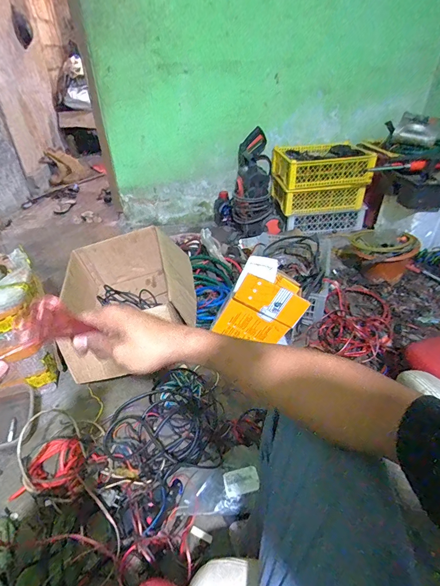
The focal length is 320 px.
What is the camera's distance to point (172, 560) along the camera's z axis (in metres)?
0.61

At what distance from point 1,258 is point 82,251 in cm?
30.7

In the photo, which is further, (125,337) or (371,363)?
(371,363)

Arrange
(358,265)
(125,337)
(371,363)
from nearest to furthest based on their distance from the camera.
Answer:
(125,337) < (371,363) < (358,265)

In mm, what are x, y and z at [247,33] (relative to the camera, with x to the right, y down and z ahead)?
(115, -1077, 1334)

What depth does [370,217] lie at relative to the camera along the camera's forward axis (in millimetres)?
1644

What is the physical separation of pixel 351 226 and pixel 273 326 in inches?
40.60

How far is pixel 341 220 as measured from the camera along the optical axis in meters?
1.66

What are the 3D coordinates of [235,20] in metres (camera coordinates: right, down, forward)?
(0.065, -1.115, 1.315)

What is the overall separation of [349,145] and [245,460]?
1.50m

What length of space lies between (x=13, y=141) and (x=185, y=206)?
136.9cm

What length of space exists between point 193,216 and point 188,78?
0.66 meters

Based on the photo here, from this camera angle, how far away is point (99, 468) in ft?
2.49

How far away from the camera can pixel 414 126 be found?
1466 mm

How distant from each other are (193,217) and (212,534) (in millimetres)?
1516

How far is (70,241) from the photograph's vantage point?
1.76 m

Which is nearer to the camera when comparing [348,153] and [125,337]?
[125,337]

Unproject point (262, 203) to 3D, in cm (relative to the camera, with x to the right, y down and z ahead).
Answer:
(20.7, -43.4, 155.1)

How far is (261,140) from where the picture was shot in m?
1.56

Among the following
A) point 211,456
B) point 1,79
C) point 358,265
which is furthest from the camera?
point 1,79

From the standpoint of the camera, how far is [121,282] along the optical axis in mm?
1363

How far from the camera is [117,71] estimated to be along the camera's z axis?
139.7cm
